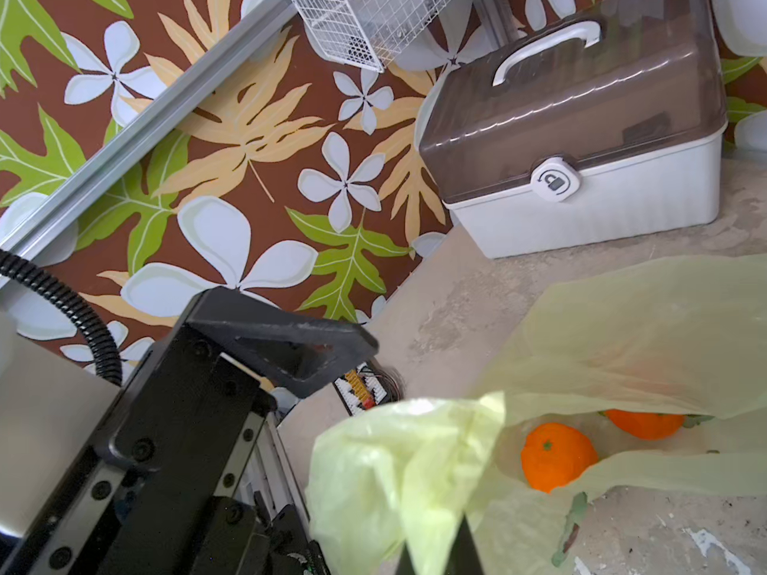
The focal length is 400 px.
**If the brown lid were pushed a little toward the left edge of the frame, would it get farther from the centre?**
No

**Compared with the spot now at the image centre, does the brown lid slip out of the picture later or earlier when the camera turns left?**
Earlier

